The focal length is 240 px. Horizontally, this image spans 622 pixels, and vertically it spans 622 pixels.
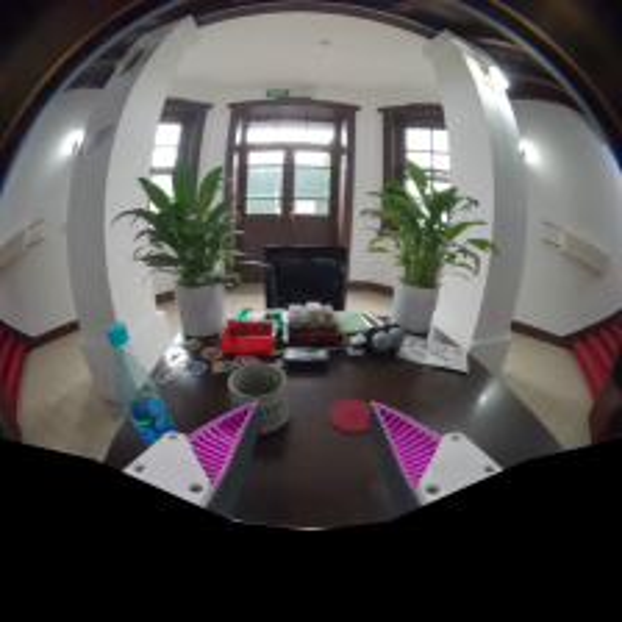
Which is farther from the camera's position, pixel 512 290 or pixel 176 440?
pixel 512 290

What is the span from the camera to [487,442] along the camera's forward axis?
1.007ft

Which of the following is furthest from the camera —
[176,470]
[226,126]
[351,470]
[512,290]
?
[226,126]

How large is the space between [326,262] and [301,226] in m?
2.730

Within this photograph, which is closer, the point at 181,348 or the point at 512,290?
the point at 181,348

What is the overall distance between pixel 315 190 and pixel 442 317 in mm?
2868

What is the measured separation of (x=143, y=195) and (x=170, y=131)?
107.78 inches

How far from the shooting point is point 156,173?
2.565 meters

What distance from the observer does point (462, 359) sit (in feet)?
1.907

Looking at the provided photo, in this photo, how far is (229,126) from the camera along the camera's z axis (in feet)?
9.038

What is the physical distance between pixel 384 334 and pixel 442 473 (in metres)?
0.571

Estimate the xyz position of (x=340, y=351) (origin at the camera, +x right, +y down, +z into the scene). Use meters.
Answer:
(0.074, 0.112, 0.646)

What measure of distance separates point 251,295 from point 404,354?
305.9 cm

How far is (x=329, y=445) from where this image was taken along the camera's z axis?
35.3cm

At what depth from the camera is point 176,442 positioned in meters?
0.082

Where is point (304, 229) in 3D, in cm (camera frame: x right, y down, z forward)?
(-13.4, -126.7, 367.6)

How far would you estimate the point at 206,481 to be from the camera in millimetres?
63

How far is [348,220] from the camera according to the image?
333.9cm

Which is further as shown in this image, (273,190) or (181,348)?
(273,190)

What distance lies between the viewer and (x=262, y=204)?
3.533 metres

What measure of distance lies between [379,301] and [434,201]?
2755 mm

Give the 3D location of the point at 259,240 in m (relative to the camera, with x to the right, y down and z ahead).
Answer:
(-0.854, -1.121, 3.746)

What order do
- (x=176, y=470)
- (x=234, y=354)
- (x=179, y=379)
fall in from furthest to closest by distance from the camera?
(x=234, y=354), (x=179, y=379), (x=176, y=470)
